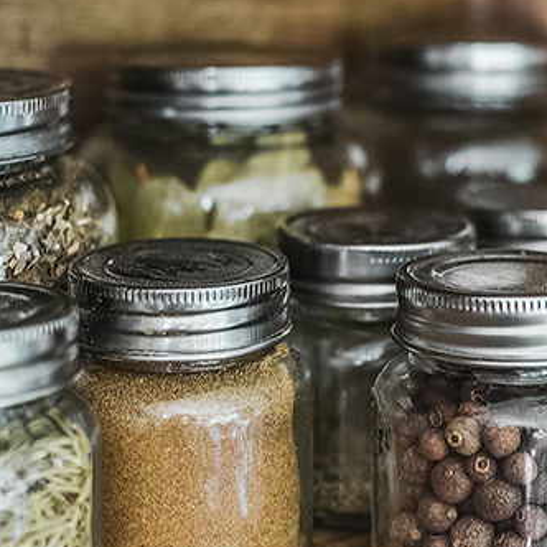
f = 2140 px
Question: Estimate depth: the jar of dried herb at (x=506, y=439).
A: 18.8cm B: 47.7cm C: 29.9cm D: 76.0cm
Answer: B

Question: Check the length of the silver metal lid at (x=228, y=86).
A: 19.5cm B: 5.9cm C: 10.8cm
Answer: B

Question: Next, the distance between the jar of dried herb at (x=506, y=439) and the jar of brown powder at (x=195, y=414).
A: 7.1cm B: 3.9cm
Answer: A

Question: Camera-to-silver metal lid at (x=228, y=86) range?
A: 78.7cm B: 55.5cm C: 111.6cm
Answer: B

